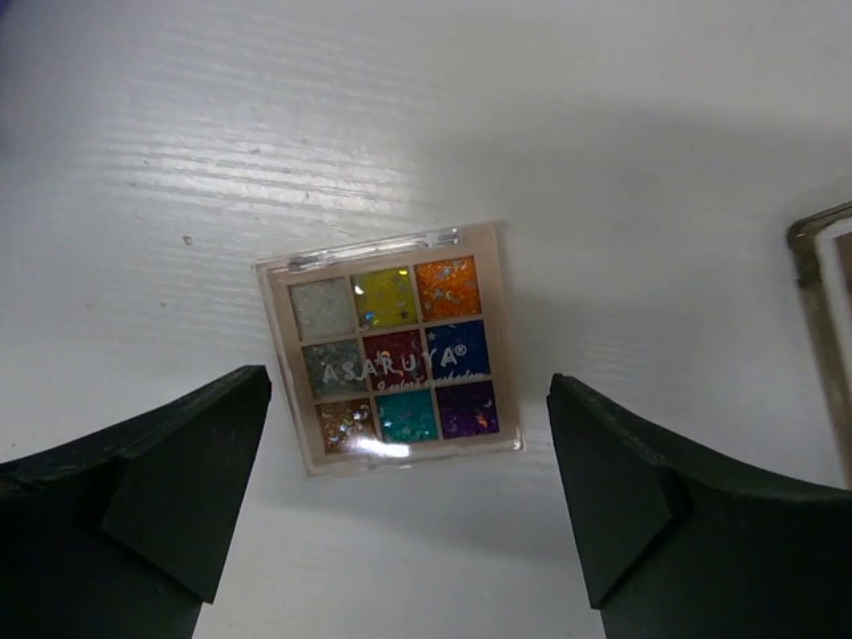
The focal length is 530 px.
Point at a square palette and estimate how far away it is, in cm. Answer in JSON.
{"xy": [390, 346], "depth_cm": 16.2}
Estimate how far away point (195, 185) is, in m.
0.158
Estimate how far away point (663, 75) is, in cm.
14.4
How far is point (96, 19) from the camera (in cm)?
14.8
